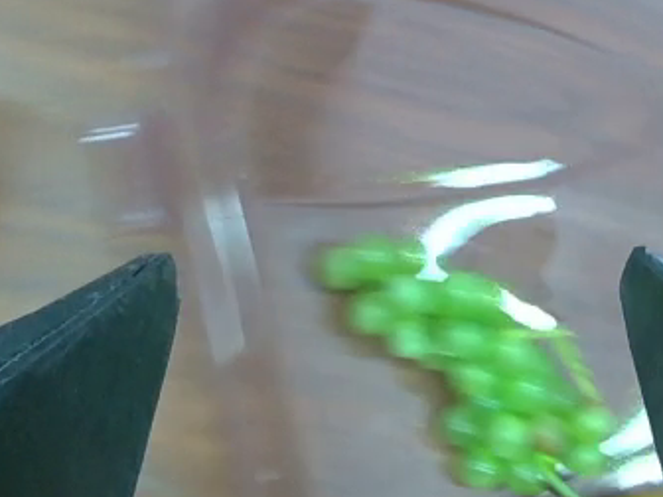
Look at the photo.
[INFO] point (549, 14) z distance from camera: 38.7 cm
[INFO] point (48, 361) vs point (553, 85) nearer: point (48, 361)
[INFO] distance from camera to point (431, 397): 35.5 cm
[INFO] distant one of point (654, 330), point (622, 174): point (622, 174)
[INFO] point (551, 284) camera depth: 36.9 cm
